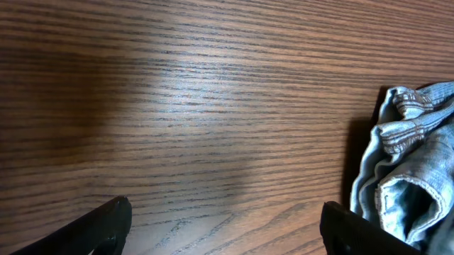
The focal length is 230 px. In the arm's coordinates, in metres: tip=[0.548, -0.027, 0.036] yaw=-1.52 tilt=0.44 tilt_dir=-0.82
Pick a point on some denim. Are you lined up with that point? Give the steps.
Denim: pixel (399, 174)
Where the gripper would land: (201, 173)
Error right in the image ≈ 0.120 m
Error up in the image ≈ -0.004 m
Image right, in the arm's axes = (cos(yaw), sin(yaw)) = (cos(-1.52), sin(-1.52)) = (0.051, -0.999)
Image up, in the arm's axes = (-sin(yaw), cos(yaw)) = (0.999, 0.051)
Move = error right × image right + error up × image up = 0.120 × (0.051, -0.999) + (-0.004) × (0.999, 0.051) = (0.002, -0.120) m
Target = tip + move = (0.548, -0.027) + (0.002, -0.120) = (0.550, -0.147) m
Distance to move = √(0.002² + (-0.120)²) = 0.120 m
Lined up (within 0.02 m)? 0.120 ≥ 0.02, so no
